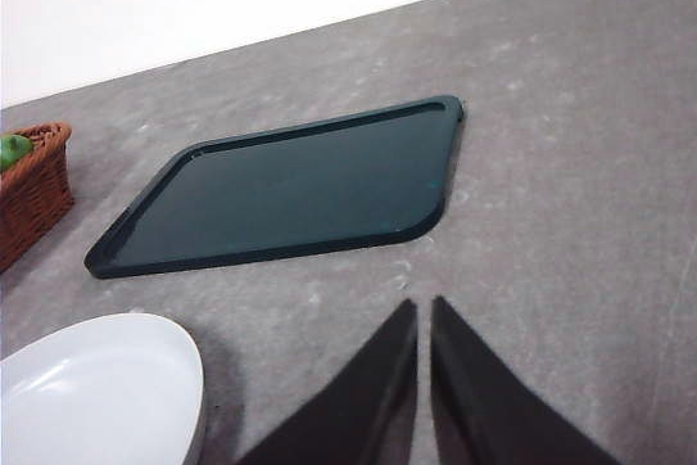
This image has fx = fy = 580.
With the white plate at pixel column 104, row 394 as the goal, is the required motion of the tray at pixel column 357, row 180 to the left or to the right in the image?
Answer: left
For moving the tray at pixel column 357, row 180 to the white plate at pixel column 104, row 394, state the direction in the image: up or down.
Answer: down
